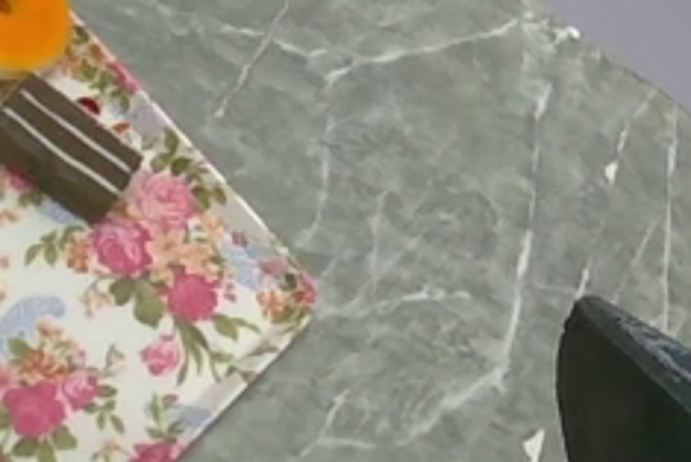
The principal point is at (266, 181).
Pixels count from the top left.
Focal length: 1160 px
Hey, could you tell me where the brown layered slice sits relative to the gripper camera? Give me x, y, z in cm, with the axes defined as x right, y up, z backward. Answer: (-9.9, 2.2, -50.2)
